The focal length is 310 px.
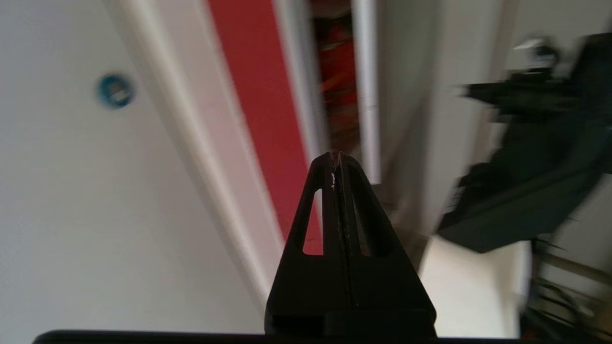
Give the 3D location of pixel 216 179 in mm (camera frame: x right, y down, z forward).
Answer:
(-191, 7, 649)

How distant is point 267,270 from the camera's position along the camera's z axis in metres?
0.814

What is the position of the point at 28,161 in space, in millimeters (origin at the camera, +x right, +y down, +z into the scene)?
(-375, -20, 410)

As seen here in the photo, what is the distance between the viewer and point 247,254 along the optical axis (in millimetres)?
788

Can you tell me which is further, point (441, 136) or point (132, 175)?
point (441, 136)

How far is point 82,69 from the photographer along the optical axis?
0.437m

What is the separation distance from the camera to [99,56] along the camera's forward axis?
0.450 m

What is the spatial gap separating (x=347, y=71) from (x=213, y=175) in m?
0.364

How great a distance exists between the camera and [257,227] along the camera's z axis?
0.742m

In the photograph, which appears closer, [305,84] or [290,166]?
[305,84]

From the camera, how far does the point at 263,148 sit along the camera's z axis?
649mm

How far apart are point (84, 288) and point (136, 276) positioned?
82 millimetres

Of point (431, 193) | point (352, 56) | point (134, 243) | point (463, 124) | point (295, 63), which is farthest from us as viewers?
point (431, 193)

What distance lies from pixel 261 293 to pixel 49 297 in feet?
1.678

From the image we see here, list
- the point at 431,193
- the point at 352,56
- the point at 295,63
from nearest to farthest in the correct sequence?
the point at 295,63, the point at 352,56, the point at 431,193

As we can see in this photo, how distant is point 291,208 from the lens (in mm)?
716

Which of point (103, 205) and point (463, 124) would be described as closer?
point (103, 205)

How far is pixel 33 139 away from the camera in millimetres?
410

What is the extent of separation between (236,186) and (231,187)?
1.3cm

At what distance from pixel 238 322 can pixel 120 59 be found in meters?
0.680

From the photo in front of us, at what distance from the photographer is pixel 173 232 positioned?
0.604 meters

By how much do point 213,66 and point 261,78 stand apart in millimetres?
99

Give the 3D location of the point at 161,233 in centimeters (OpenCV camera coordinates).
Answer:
(-27.7, 10.8, 58.2)
